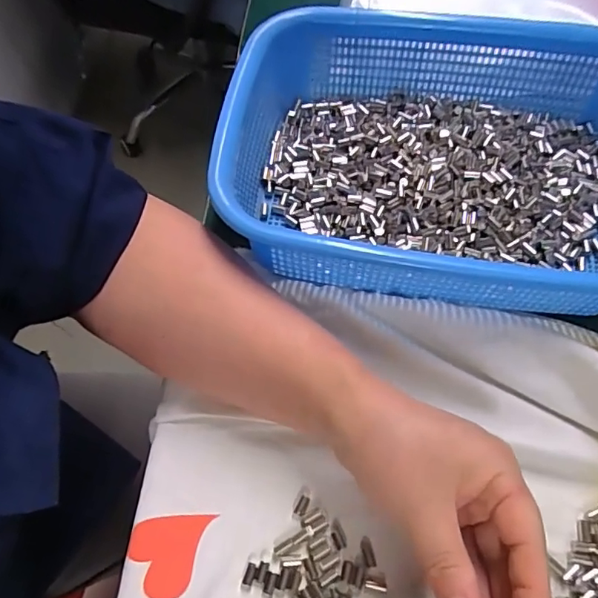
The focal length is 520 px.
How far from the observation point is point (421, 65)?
39.2cm

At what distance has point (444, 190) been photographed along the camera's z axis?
35.6cm

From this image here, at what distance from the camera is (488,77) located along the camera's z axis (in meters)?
0.390

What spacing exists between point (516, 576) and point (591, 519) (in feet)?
0.306

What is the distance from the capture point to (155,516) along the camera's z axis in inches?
11.24

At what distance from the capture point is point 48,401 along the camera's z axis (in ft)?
0.823

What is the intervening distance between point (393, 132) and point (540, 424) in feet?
0.735

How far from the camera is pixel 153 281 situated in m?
0.278

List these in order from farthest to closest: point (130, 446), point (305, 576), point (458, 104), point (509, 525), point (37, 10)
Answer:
point (37, 10), point (130, 446), point (458, 104), point (305, 576), point (509, 525)

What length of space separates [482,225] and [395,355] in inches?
4.46

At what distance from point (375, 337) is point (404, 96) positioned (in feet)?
0.660

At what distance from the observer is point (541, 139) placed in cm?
38.3

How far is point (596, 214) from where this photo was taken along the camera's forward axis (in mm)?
364

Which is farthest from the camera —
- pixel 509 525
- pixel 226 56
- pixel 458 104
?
pixel 226 56

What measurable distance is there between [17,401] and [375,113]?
1.023ft

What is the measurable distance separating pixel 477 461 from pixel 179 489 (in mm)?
166

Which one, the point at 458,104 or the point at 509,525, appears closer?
the point at 509,525

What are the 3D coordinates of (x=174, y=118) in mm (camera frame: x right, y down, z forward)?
(-360, -521, 1509)

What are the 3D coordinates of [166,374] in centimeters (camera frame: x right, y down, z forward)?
(-7.9, 4.5, 30.4)

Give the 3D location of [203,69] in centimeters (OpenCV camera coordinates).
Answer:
(-25.6, -61.3, 140.1)

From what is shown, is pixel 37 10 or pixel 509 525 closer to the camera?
pixel 509 525

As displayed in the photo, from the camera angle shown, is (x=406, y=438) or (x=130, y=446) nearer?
(x=406, y=438)

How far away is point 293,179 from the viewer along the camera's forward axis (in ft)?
1.241
